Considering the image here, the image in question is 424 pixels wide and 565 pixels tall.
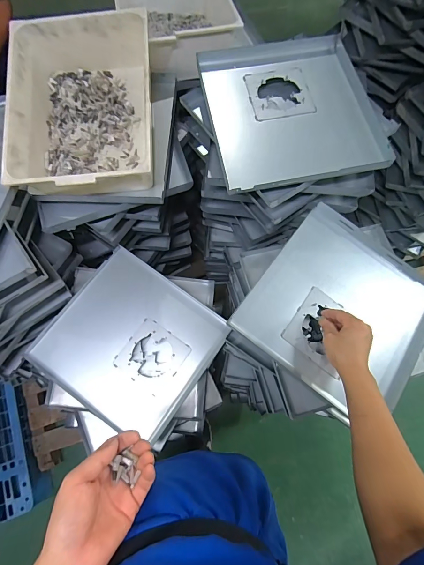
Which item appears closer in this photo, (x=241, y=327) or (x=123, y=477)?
(x=123, y=477)

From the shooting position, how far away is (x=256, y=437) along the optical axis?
1237 mm

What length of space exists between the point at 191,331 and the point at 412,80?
3.316 ft

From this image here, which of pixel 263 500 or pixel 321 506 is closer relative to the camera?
pixel 263 500

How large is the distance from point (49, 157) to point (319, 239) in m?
0.604

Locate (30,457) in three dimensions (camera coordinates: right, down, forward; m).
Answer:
(-0.624, 0.603, 1.073)

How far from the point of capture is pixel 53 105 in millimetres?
699

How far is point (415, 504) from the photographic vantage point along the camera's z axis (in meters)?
0.360

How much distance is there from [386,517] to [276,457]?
937 mm

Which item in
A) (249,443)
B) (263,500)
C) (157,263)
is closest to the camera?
(263,500)

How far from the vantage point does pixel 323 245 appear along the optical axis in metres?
0.646

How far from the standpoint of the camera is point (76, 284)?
2.506 ft

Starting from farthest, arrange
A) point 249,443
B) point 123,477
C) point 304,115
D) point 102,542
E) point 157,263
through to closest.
point 249,443 → point 157,263 → point 304,115 → point 123,477 → point 102,542

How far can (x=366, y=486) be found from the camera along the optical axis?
1.317 ft

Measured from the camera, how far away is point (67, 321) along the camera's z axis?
2.327 ft

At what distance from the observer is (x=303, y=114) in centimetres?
65.6

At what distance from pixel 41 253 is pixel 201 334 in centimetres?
40.5

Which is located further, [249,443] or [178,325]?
[249,443]

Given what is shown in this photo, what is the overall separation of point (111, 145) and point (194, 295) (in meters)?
0.385

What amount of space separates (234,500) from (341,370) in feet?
0.813

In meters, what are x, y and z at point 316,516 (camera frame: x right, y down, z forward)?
(0.380, 0.852, 1.138)

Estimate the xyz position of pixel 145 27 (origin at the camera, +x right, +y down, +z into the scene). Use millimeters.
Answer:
(-129, -493, 603)

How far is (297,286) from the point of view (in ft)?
2.020
